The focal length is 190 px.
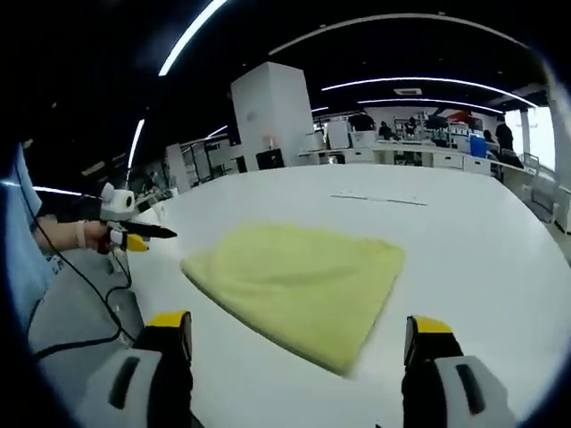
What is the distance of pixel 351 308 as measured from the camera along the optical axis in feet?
0.622

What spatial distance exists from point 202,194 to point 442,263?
3.883ft

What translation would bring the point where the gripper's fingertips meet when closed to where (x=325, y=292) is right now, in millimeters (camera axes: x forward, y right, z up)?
(93, 25, -24)

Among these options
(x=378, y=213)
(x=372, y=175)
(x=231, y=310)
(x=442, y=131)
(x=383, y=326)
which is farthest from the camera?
(x=442, y=131)

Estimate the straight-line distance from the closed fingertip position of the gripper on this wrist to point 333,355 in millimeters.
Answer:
70

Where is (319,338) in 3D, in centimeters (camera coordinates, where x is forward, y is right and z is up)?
(16.3, 2.4, -11.0)

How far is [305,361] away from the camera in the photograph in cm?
14.5

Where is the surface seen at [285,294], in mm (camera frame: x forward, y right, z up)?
(229, -13, -85)

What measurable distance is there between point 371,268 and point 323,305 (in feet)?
0.285

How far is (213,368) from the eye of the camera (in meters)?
0.141

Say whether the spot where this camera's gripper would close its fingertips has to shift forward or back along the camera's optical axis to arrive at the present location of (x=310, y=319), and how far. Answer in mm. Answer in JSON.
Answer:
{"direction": "forward", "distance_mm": 59}

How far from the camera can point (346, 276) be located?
0.777ft

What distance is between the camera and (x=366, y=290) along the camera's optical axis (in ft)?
0.683

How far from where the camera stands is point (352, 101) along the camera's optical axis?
465.0 centimetres

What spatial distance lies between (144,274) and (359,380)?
0.460 meters

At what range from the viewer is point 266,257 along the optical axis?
0.316 meters

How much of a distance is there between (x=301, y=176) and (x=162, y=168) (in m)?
5.827

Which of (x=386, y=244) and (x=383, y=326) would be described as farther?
(x=386, y=244)

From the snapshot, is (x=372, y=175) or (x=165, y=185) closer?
(x=372, y=175)

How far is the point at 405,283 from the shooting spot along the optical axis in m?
0.206

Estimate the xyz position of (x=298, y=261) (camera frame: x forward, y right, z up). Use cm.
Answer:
(29.0, 0.5, -5.3)

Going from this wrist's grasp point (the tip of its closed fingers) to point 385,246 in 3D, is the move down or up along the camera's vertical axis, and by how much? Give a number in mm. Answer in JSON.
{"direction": "up", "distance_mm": 26}

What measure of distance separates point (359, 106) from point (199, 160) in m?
5.403

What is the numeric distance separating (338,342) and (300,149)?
283.6cm

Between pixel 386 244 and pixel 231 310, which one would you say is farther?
pixel 386 244

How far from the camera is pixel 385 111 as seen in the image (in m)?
4.701

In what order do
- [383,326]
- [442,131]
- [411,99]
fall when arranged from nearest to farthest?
[383,326] → [442,131] → [411,99]
